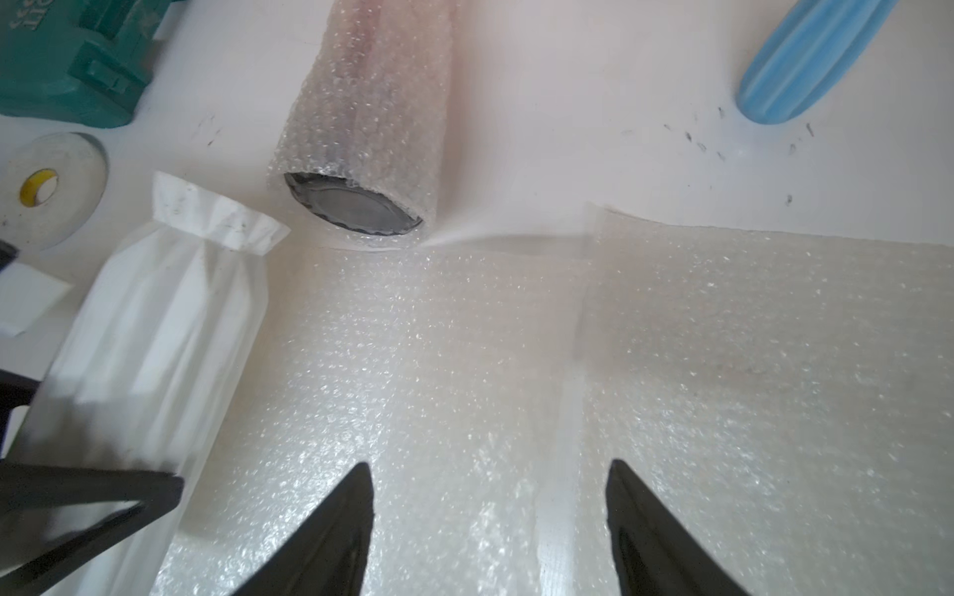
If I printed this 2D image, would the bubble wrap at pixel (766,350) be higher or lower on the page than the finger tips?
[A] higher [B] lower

[A]

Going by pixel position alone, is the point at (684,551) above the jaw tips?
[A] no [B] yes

[A]

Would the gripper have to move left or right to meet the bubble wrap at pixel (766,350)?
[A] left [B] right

[B]

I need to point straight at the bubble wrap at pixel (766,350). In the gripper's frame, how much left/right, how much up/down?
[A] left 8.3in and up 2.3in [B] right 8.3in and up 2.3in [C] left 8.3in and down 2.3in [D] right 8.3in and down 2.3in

[D]

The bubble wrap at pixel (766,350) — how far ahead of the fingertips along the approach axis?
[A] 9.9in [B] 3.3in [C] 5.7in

[C]

